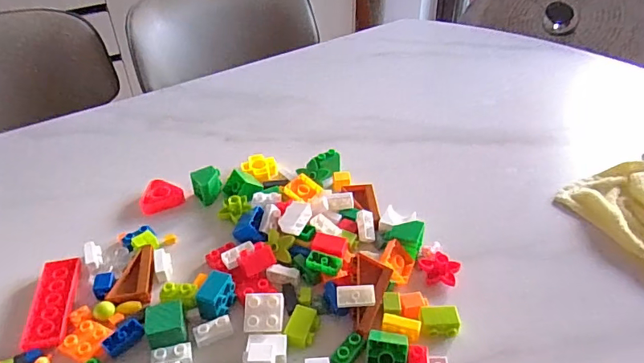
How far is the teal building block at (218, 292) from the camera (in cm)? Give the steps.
Endpoints: (212, 270), (212, 319)
Real size ≈ 4.4 cm
Size in pixels = 319 − 270 = 49 px
Focal length ≈ 470 px
Depth = focal length × real size / size in pixels = 470 × 4.4 / 49 = 42.2 cm
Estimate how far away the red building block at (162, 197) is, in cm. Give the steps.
Endpoints: (139, 199), (185, 199)
Real size ≈ 5.4 cm
Size in pixels = 185 − 139 = 46 px
Depth = focal length × real size / size in pixels = 470 × 5.4 / 46 = 55.2 cm
